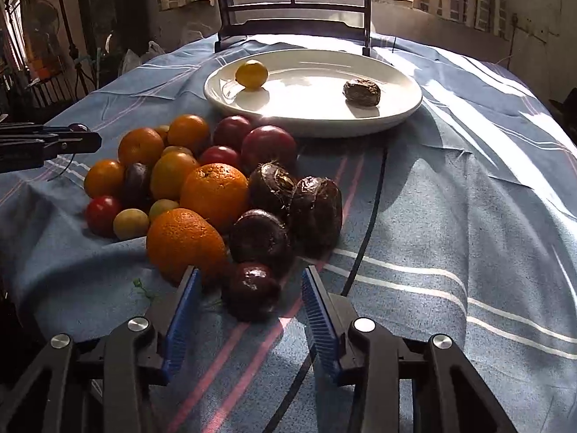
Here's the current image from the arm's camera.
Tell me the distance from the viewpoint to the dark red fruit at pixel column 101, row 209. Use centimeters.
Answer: 17.1cm
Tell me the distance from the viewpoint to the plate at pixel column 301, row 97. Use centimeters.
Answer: 30.8cm
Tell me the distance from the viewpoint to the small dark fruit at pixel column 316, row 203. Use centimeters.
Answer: 14.0cm
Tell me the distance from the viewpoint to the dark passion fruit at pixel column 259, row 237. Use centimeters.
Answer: 14.1cm
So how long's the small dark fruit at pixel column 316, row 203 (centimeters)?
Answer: 4.6cm
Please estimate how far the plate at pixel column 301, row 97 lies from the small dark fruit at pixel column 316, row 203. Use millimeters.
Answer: 212mm
